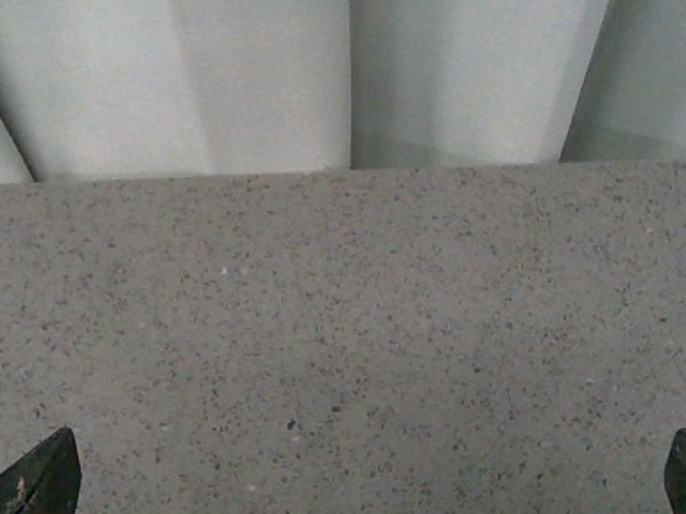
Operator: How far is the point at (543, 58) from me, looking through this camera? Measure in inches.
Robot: 12.3 in
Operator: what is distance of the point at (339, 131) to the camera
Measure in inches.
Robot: 13.9 in
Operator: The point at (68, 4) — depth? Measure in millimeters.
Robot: 287 mm
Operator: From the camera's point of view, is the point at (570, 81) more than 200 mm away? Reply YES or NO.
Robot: YES
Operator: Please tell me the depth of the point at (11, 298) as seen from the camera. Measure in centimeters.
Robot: 32.1 cm
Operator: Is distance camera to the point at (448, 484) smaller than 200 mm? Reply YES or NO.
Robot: NO
